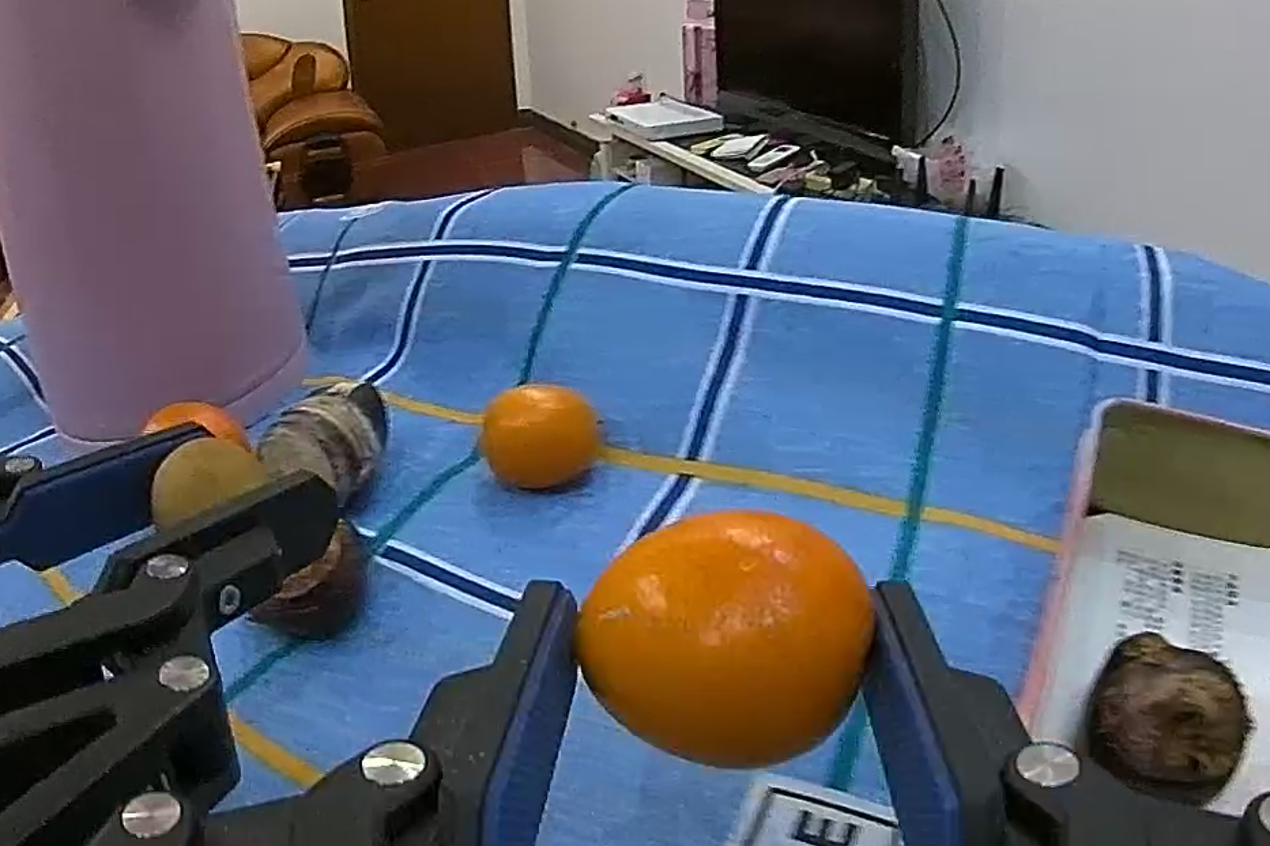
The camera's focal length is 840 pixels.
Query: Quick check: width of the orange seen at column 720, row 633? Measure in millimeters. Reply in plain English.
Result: Edge to edge, the orange seen at column 720, row 633 spans 37 mm.
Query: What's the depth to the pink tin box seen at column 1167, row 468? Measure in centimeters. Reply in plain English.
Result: The camera is separated from the pink tin box seen at column 1167, row 468 by 23.7 cm.
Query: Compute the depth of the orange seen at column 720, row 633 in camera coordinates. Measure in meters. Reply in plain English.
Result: Along the camera's viewing axis, the orange seen at column 720, row 633 is 0.098 m out.
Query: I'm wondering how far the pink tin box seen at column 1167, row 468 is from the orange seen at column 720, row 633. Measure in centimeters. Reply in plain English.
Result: Between the orange seen at column 720, row 633 and the pink tin box seen at column 1167, row 468, the distance is 20.0 cm.
